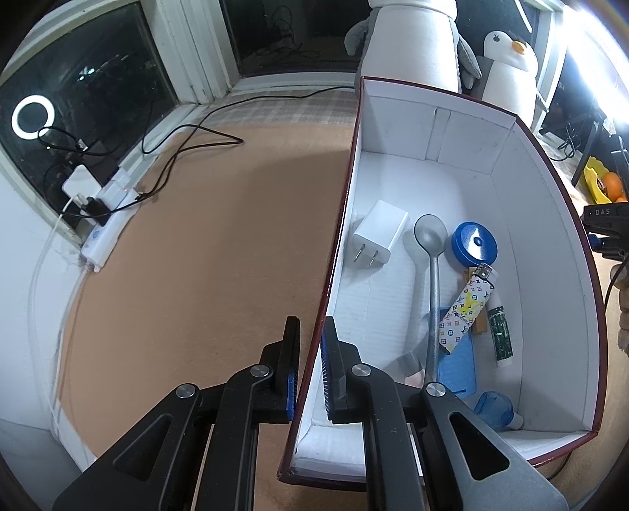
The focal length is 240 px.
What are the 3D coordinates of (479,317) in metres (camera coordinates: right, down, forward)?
(0.141, 0.047, 0.161)

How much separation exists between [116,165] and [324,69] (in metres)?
0.440

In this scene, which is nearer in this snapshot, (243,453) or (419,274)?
(243,453)

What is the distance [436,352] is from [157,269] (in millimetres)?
279

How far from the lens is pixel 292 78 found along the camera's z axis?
1.341ft

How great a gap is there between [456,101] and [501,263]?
17.8cm

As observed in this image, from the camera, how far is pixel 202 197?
272 millimetres

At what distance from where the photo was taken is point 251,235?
9.26 inches

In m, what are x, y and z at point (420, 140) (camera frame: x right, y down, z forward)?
(0.134, -0.146, 0.243)

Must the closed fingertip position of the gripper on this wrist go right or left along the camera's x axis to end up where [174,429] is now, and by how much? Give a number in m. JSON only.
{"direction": "left", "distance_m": 0.038}

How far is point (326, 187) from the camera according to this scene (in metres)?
0.256

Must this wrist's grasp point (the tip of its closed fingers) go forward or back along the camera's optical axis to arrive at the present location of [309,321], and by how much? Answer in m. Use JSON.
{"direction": "forward", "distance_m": 0.059}

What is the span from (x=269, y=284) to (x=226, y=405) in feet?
0.488

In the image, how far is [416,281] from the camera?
193mm

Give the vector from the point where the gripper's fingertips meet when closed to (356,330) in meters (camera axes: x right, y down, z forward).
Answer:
(0.036, 0.019, 0.049)

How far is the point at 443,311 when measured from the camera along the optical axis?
175mm

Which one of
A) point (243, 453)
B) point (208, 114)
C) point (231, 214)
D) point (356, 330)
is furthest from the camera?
point (208, 114)

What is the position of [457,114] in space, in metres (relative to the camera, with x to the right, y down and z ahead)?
(0.164, -0.164, 0.195)

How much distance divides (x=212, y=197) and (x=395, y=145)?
0.763ft

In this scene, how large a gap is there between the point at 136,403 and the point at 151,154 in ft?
1.326

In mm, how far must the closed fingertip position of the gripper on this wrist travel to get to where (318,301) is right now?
66

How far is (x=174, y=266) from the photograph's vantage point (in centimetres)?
22.9

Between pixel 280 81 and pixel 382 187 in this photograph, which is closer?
pixel 382 187

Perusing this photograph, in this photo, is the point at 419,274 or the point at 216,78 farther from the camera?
the point at 216,78

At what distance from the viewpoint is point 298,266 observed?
0.701 feet

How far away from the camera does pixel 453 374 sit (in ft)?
0.483

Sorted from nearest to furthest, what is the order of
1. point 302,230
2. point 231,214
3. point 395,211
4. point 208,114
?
point 395,211 → point 302,230 → point 231,214 → point 208,114
